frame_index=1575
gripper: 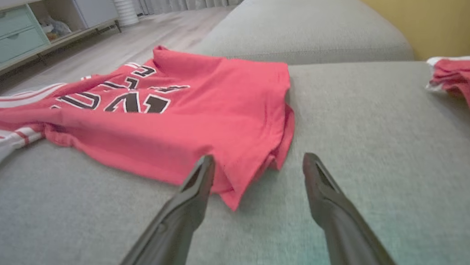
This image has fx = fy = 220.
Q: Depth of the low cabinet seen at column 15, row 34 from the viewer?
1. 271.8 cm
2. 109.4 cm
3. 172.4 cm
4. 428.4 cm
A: 3. 172.4 cm
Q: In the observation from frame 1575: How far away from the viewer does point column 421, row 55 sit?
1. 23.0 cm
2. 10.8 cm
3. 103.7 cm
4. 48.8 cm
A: 4. 48.8 cm
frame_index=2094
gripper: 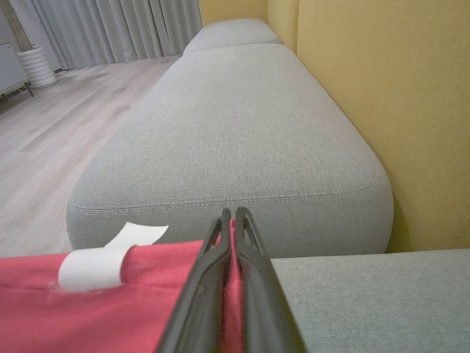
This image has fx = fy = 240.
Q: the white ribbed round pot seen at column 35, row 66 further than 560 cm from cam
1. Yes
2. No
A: 2. No
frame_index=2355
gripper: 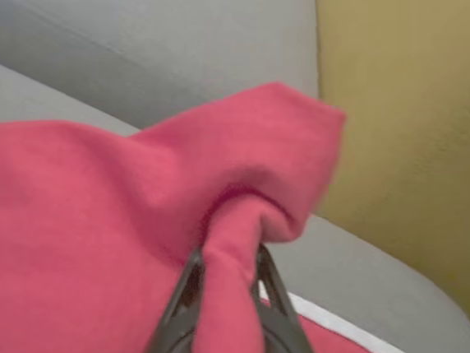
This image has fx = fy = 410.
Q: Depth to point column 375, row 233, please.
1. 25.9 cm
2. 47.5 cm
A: 2. 47.5 cm
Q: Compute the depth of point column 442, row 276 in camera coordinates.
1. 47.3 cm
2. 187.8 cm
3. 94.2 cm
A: 1. 47.3 cm
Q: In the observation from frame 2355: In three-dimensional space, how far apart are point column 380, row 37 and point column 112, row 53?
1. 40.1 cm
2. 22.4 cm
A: 1. 40.1 cm
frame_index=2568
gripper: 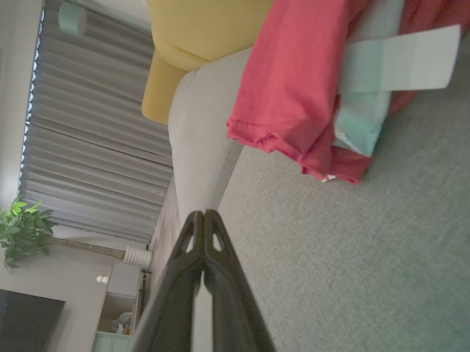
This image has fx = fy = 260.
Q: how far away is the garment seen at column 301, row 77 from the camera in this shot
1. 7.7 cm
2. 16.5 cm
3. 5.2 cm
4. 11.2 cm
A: 2. 16.5 cm
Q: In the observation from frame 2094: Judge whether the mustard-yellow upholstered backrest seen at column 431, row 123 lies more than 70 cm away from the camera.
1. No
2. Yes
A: 1. No
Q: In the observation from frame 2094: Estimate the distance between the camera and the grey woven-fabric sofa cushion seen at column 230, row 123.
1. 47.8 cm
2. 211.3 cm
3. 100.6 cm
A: 1. 47.8 cm
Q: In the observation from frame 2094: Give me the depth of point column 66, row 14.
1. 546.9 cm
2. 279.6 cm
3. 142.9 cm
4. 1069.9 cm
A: 2. 279.6 cm
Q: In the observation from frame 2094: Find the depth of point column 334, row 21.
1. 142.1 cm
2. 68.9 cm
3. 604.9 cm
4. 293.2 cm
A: 2. 68.9 cm
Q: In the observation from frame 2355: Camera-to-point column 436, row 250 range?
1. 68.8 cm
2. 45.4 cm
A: 2. 45.4 cm
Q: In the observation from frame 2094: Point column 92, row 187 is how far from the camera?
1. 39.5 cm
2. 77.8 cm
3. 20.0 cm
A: 1. 39.5 cm
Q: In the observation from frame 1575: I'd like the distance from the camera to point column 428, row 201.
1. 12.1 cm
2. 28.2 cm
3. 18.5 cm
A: 1. 12.1 cm
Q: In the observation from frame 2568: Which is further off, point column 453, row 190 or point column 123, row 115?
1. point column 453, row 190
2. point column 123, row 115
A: 2. point column 123, row 115
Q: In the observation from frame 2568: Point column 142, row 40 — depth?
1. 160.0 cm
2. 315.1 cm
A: 2. 315.1 cm
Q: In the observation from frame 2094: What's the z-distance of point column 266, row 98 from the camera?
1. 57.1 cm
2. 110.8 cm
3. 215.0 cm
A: 1. 57.1 cm
